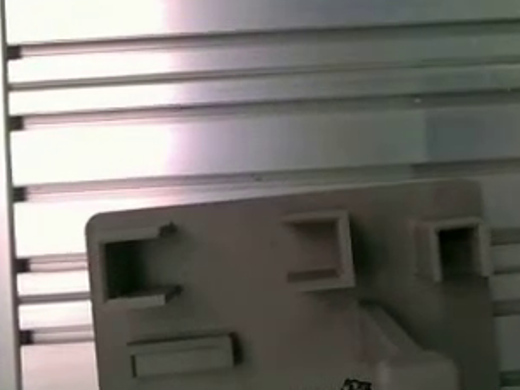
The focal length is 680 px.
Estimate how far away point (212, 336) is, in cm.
36.0
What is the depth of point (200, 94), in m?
0.379
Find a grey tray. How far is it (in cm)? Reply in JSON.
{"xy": [258, 310], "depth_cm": 36.7}
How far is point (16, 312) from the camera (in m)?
0.373
